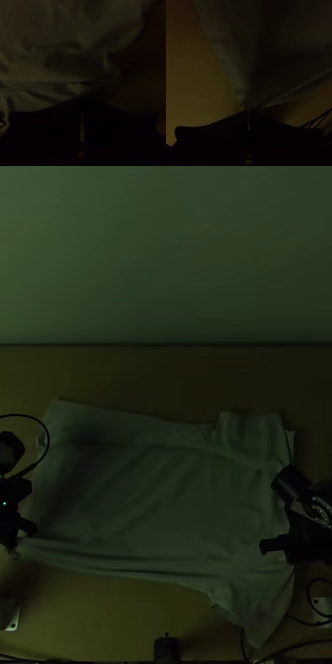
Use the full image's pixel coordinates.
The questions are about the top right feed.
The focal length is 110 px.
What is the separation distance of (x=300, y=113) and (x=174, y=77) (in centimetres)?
23.8

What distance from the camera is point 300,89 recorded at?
14.2 centimetres

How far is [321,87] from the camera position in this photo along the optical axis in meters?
0.161

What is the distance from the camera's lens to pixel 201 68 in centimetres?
10.7

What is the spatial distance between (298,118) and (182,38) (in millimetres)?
261

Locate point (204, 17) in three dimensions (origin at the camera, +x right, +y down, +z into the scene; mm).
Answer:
(-41, -59, 77)

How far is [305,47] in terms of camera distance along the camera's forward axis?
0.106m

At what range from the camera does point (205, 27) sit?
82 millimetres

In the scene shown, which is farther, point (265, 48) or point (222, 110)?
point (222, 110)

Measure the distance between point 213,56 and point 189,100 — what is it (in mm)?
74

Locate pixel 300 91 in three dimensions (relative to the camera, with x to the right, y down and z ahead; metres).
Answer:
(0.077, 0.012, 0.144)

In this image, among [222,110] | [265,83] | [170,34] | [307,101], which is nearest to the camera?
[170,34]

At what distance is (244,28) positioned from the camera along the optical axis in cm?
8.4

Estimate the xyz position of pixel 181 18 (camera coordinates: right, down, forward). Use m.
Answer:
(-0.063, -0.061, 0.071)

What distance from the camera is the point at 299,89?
14.1 centimetres

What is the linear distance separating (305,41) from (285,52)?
28 millimetres

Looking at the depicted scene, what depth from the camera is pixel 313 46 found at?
0.350 feet

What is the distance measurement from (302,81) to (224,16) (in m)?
0.126

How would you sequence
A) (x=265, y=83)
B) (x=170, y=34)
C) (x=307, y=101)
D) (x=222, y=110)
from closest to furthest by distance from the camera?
(x=170, y=34) → (x=265, y=83) → (x=222, y=110) → (x=307, y=101)

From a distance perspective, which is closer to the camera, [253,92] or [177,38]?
[177,38]

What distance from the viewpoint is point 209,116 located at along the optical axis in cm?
15.5

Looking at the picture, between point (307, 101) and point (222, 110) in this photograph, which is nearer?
point (222, 110)

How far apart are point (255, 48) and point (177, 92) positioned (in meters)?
0.113
